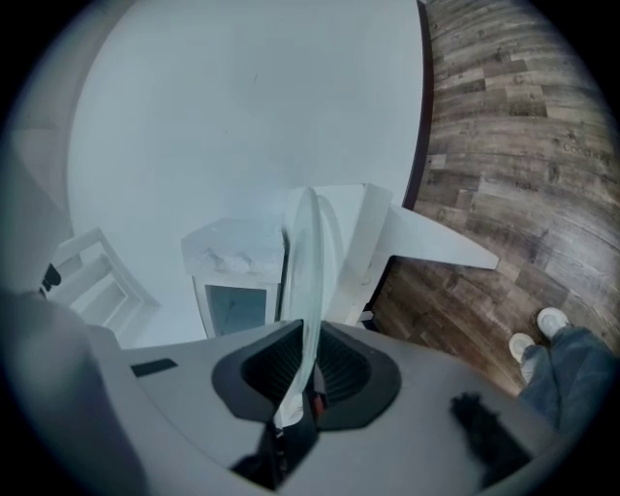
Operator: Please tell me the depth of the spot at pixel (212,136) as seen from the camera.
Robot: Around 43.1 centimeters.
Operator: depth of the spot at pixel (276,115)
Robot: Depth: 45.4 centimeters.
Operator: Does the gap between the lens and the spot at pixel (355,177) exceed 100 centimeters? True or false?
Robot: False.
